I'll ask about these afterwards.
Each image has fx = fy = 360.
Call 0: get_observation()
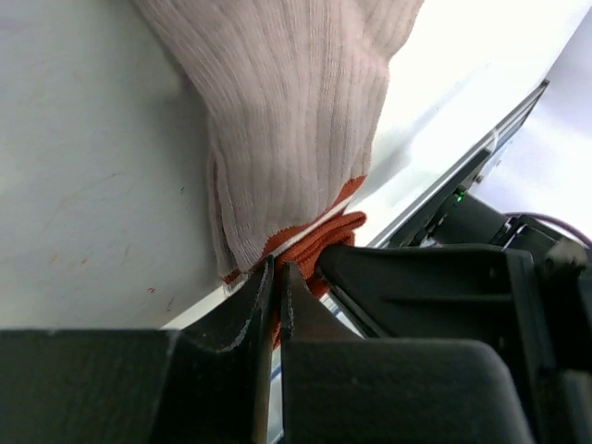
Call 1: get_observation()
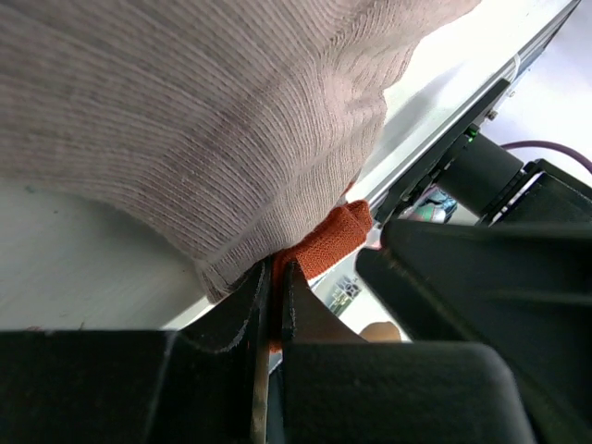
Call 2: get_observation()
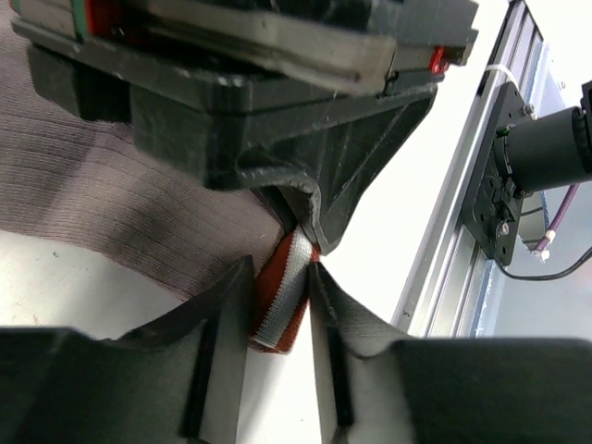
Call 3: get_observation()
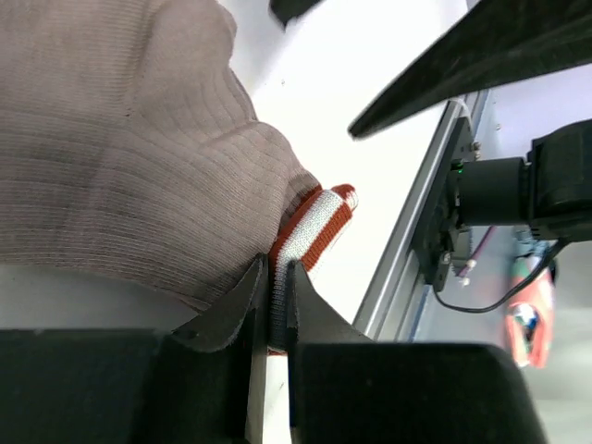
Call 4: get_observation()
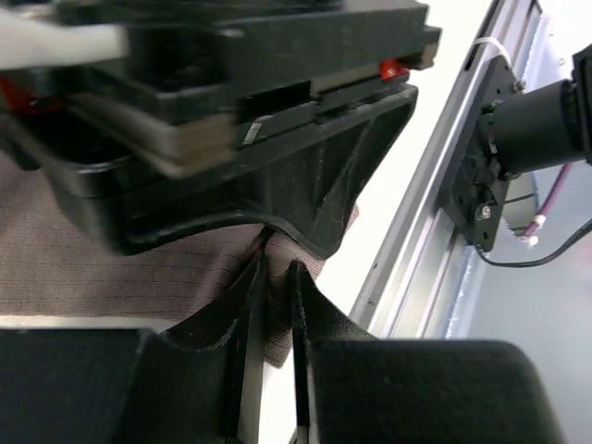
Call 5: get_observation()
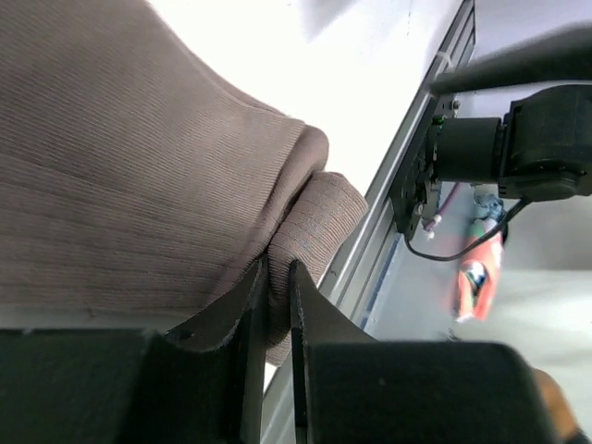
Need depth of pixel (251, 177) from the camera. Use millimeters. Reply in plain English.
Measured from the camera, pixel (251, 177) is 141 mm away.
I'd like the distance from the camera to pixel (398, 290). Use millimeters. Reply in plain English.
In camera coordinates, pixel (398, 290) has a depth of 348 mm.
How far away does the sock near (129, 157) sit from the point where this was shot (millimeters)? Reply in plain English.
The camera sees the sock near (129, 157) at a depth of 104 mm.
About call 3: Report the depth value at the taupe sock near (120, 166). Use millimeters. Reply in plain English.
By my estimate, the taupe sock near (120, 166) is 100 mm from the camera.
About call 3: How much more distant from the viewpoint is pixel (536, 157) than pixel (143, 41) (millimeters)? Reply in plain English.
From the camera, pixel (536, 157) is more distant than pixel (143, 41) by 188 mm.
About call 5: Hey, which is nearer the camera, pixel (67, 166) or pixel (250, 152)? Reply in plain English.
Measured from the camera, the closer of pixel (67, 166) and pixel (250, 152) is pixel (67, 166).
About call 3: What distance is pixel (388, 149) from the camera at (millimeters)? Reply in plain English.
The photo places pixel (388, 149) at a depth of 265 mm.
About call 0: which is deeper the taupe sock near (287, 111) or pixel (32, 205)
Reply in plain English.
Of the taupe sock near (287, 111) and pixel (32, 205), the more distant from the viewpoint is the taupe sock near (287, 111).
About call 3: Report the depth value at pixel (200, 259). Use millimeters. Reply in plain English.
The camera is separated from pixel (200, 259) by 119 mm.
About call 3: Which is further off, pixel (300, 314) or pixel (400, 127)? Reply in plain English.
From the camera's viewpoint, the farther of pixel (300, 314) and pixel (400, 127) is pixel (400, 127).
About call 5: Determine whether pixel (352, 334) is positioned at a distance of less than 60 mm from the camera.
no
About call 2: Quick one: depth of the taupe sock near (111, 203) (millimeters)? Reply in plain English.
The estimated depth of the taupe sock near (111, 203) from the camera is 131 mm.
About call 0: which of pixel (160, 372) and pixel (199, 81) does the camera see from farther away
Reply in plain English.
Of pixel (160, 372) and pixel (199, 81), the more remote from the camera is pixel (199, 81).
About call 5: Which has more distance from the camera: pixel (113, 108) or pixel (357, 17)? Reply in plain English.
Checking pixel (357, 17) against pixel (113, 108), the farther from the camera turns out to be pixel (357, 17).
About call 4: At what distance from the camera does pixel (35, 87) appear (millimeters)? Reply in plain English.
Seen from the camera, pixel (35, 87) lies at a depth of 44 mm.
